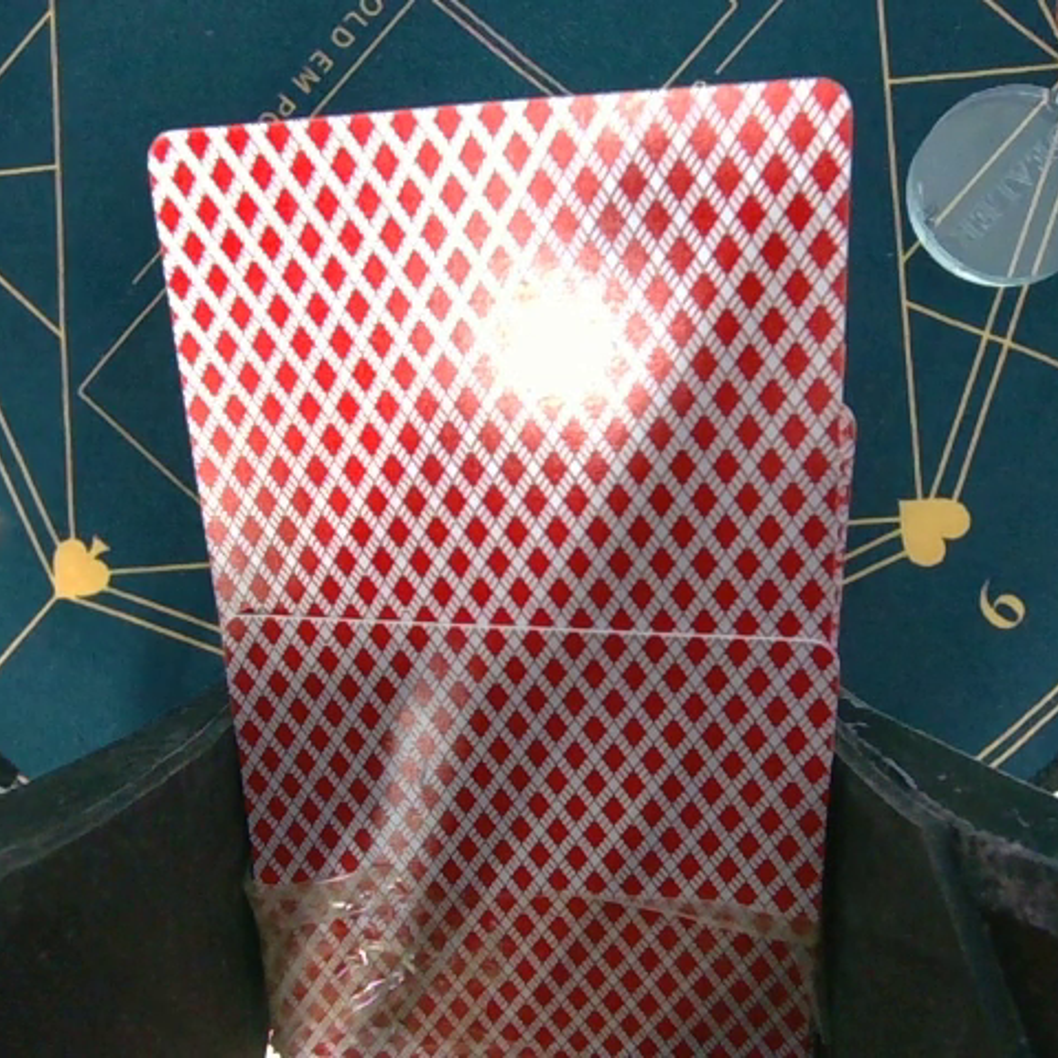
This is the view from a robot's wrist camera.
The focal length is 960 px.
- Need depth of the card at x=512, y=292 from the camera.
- Looks like 8.6 cm.
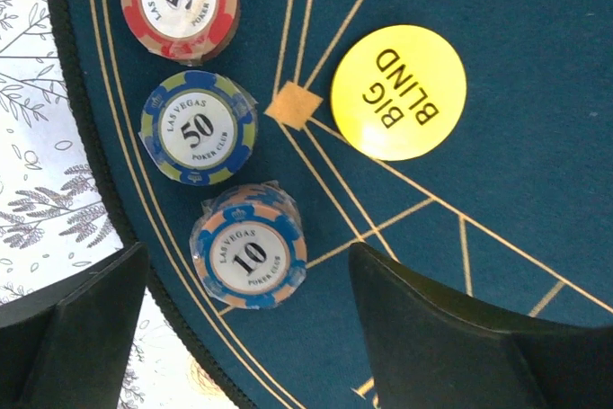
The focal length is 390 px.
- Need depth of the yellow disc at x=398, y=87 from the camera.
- Looks like 14.6 cm.
